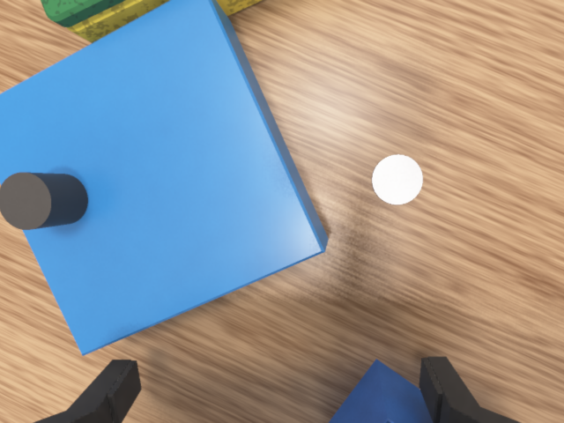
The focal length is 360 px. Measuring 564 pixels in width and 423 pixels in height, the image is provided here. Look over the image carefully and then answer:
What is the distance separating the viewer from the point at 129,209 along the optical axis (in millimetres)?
118

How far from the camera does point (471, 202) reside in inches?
4.92

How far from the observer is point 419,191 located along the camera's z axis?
12.6cm

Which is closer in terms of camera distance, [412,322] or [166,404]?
[412,322]

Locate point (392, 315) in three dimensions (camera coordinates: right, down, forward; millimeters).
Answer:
(42, 40, 133)

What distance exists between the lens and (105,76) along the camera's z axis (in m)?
0.116

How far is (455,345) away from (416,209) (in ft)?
0.175

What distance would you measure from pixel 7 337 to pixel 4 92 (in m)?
0.103

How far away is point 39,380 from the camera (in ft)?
0.528

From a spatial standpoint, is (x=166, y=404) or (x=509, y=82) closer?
(x=509, y=82)

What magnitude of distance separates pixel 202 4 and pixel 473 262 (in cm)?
12.4

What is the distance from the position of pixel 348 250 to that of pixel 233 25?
0.094 meters

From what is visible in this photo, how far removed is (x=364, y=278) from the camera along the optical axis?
13.4cm

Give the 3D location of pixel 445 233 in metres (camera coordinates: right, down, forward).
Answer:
(0.060, 0.008, 0.127)

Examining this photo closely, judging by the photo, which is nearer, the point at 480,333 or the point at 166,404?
the point at 480,333

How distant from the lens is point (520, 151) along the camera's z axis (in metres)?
0.121

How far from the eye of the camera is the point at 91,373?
0.513ft
